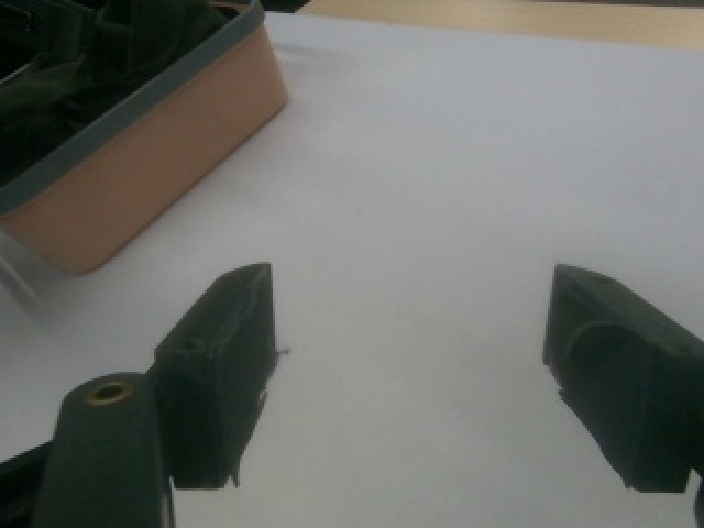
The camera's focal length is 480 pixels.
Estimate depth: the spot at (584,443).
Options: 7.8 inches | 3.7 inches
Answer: 7.8 inches
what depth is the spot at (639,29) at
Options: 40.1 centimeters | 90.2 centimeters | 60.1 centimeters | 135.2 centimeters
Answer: 40.1 centimeters
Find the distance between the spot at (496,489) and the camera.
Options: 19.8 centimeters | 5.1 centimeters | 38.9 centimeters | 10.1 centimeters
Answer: 19.8 centimeters
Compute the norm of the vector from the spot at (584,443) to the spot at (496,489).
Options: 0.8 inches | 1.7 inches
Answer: 1.7 inches
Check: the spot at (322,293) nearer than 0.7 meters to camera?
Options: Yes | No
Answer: Yes
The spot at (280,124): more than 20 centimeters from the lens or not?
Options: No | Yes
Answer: Yes
